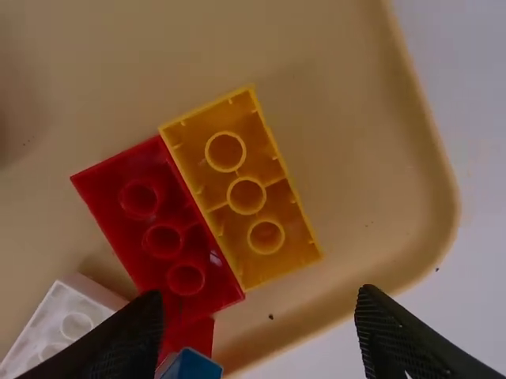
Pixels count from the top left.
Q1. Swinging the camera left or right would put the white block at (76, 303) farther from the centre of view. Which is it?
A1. right

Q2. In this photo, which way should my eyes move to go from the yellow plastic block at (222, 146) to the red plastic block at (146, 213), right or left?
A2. left

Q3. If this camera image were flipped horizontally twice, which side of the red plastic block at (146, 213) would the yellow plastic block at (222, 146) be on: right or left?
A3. right

